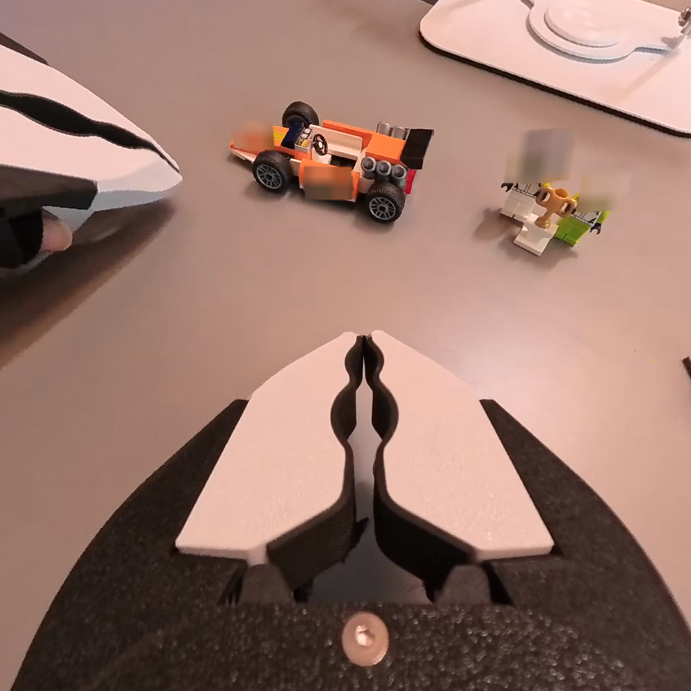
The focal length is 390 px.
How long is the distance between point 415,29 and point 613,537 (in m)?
0.38

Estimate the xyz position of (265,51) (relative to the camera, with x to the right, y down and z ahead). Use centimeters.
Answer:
(-5.5, -20.8, 29.6)

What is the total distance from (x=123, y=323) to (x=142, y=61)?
20.7 cm

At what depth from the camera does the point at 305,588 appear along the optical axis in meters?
0.14

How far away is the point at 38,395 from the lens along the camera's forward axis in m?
0.17

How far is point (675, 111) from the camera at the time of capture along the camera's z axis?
271mm

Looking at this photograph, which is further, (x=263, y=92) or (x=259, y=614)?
(x=263, y=92)

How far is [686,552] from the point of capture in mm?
144

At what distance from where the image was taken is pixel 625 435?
166 mm

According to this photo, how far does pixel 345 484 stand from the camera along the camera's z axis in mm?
73

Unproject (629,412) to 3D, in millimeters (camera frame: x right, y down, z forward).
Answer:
(130, 31, 171)

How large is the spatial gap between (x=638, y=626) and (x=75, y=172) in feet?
0.68

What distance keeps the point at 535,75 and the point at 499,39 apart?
0.05 meters

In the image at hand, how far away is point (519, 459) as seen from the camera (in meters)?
0.08

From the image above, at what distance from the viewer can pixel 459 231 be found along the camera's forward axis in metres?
0.22

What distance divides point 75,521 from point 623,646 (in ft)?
0.56

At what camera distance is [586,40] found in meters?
0.29

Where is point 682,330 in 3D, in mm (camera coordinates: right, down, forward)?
(172, -6, 192)

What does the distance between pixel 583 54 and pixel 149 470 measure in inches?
15.30
